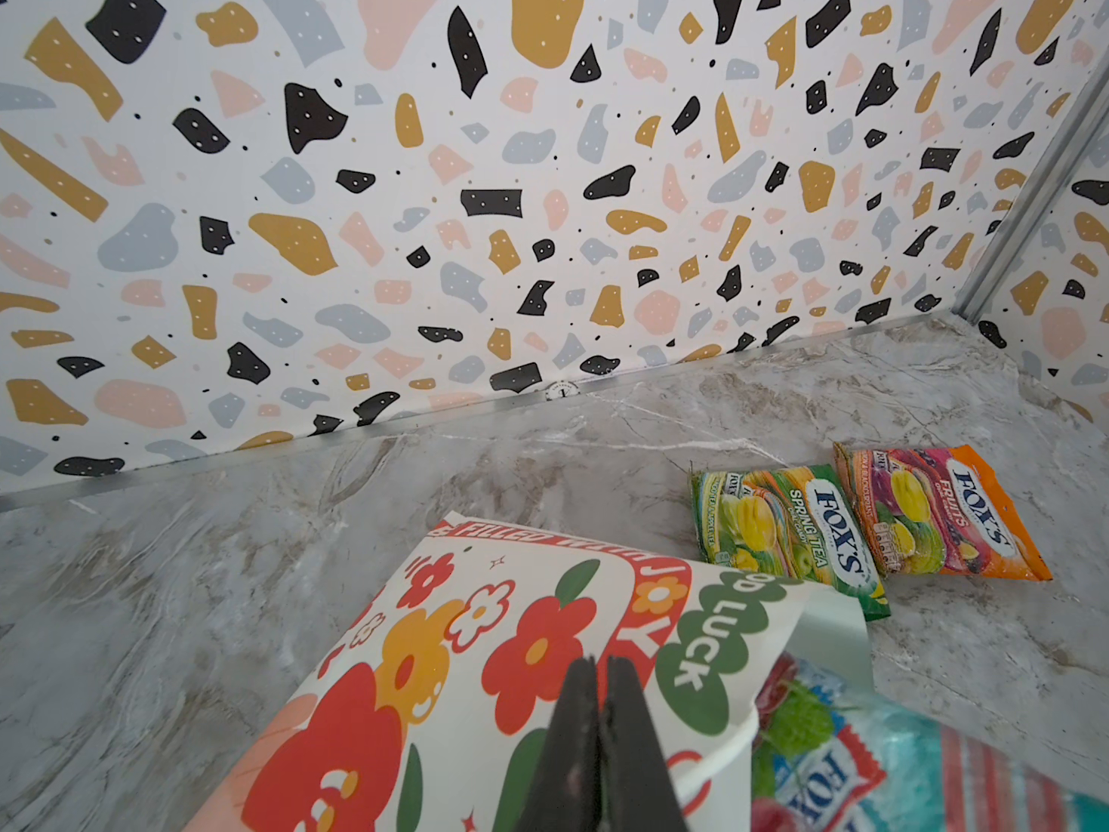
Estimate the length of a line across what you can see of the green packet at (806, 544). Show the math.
Actual span ≈ 14.4 cm
Edges: (703, 551), (865, 541)
Span in the image = √((865 - 703)² + (551 - 541)²) = 162 px
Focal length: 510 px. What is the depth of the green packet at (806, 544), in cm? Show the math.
Distance from the camera = focal length · actual span / span in the image = 510 · 14.4 / 162 = 45.3 cm
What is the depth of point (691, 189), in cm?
49.5
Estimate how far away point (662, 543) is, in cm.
45.1
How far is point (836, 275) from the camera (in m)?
0.640
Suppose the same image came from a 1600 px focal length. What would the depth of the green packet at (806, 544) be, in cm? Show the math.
Distance from the camera = focal length · actual span / span in the image = 1600 · 14.4 / 162 = 142.2 cm
